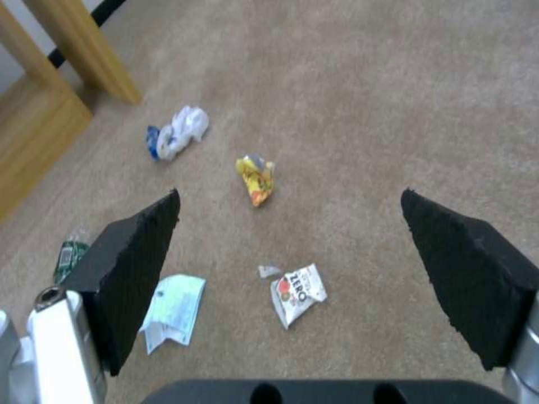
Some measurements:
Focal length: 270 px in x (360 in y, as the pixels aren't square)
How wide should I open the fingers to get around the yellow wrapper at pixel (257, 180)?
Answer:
0.060 m
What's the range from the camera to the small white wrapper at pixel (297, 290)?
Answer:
0.403 m
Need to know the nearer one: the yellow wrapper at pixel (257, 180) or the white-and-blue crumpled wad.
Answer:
the yellow wrapper
